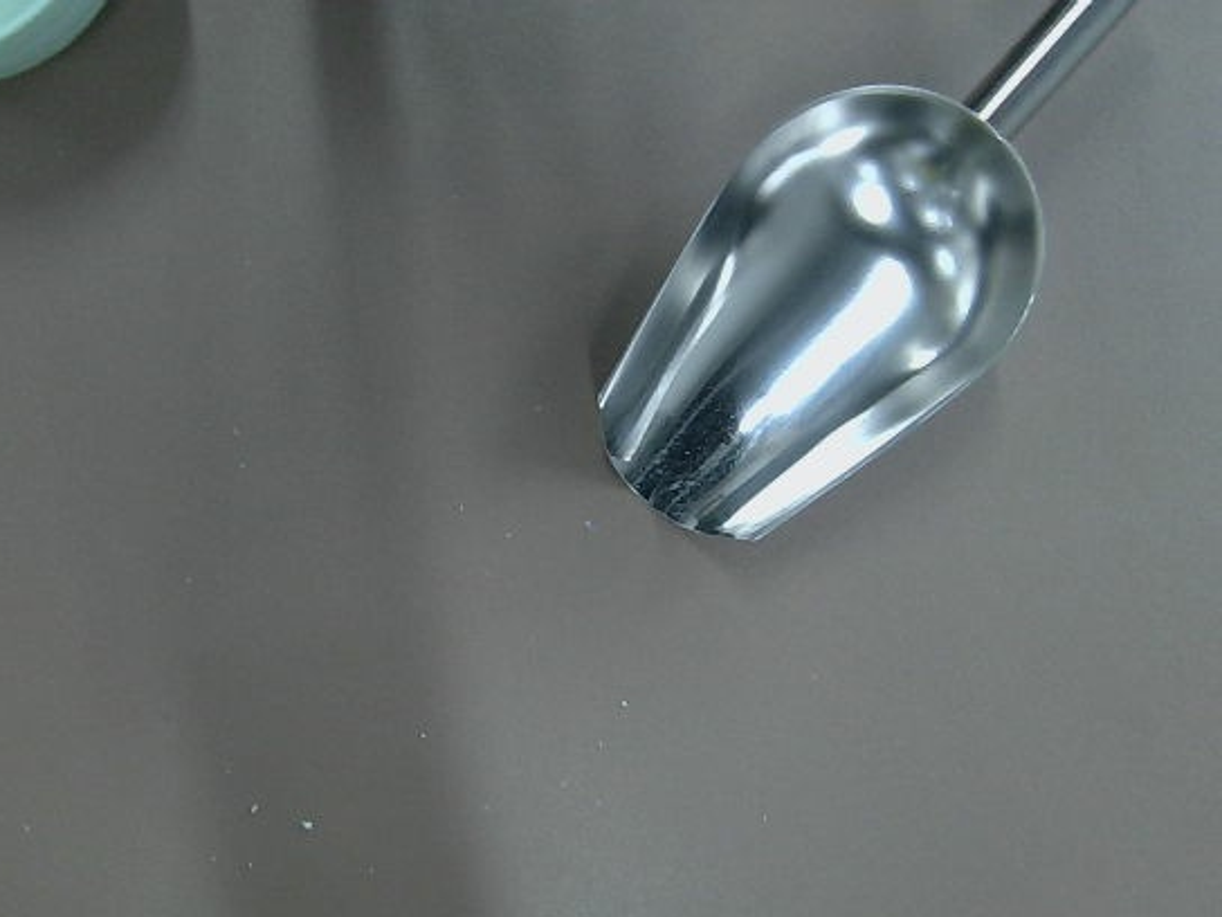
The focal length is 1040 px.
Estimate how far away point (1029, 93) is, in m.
0.312
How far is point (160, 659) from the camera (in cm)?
36.8
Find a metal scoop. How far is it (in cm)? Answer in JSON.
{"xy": [818, 315], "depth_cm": 33.2}
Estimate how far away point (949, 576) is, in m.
0.357
